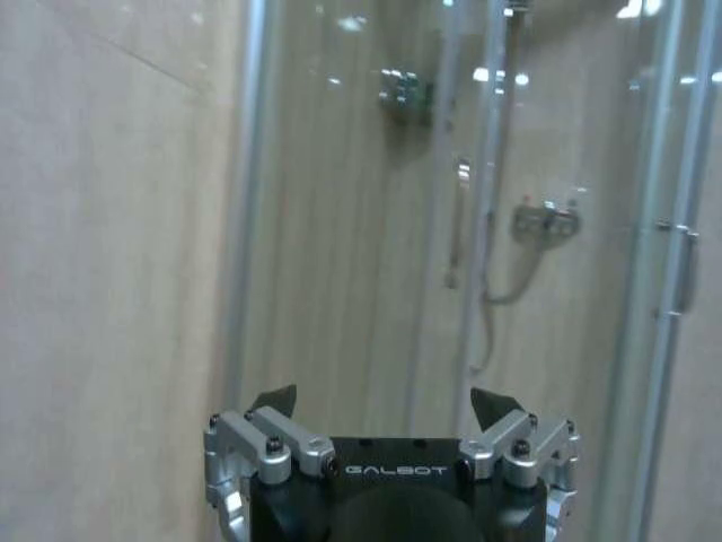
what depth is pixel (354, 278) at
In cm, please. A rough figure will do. About 122 centimetres from the camera.
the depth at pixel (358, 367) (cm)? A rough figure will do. Estimated at 133 centimetres.
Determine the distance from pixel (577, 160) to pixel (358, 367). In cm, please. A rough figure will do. Best guess: 90 centimetres.
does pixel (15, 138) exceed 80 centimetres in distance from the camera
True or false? false
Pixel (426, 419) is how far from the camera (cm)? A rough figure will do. Roughly 63 centimetres.
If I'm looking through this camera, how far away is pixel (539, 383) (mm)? 1234 millimetres or so.
